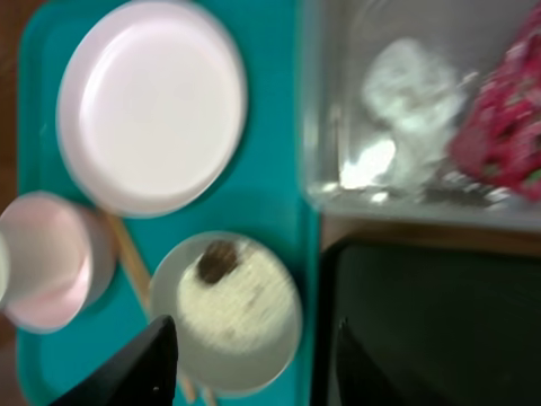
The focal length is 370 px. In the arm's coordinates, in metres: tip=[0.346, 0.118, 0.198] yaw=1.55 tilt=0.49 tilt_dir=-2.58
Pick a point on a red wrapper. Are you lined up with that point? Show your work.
Red wrapper: at (502, 144)
Where the gripper would land: (329, 240)
Offset right in the picture ≈ 0.107 m
Offset up in the picture ≈ 0.067 m
Picture right, in the arm's axes = (cos(yaw), sin(yaw)) = (cos(1.55), sin(1.55)) = (0.021, 1.000)
Picture up, in the arm's axes = (-sin(yaw), cos(yaw)) = (-1.000, 0.021)
Move = offset right × picture right + offset up × picture up = 0.107 × (0.021, 1.000) + 0.067 × (-1.000, 0.021) = (-0.065, 0.108) m
Goal = tip + move = (0.346, 0.118) + (-0.065, 0.108) = (0.281, 0.226) m
Length of the move = √((-0.065)² + 0.108²) = 0.126 m
Lined up (within 0.02 m)? 0.126 ≥ 0.02, so no
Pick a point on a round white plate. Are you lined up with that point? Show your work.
Round white plate: at (151, 99)
Where the gripper would land: (329, 240)
Offset right in the picture ≈ -0.162 m
Offset up in the picture ≈ 0.123 m
Picture right, in the arm's axes = (cos(yaw), sin(yaw)) = (cos(1.55), sin(1.55)) = (0.021, 1.000)
Picture up, in the arm's axes = (-sin(yaw), cos(yaw)) = (-1.000, 0.021)
Move = offset right × picture right + offset up × picture up = -0.162 × (0.021, 1.000) + 0.123 × (-1.000, 0.021) = (-0.126, -0.159) m
Goal = tip + move = (0.346, 0.118) + (-0.126, -0.159) = (0.220, -0.041) m
Length of the move = √((-0.126)² + (-0.159)²) = 0.203 m
Lined up (within 0.02 m)? 0.203 ≥ 0.02, so no
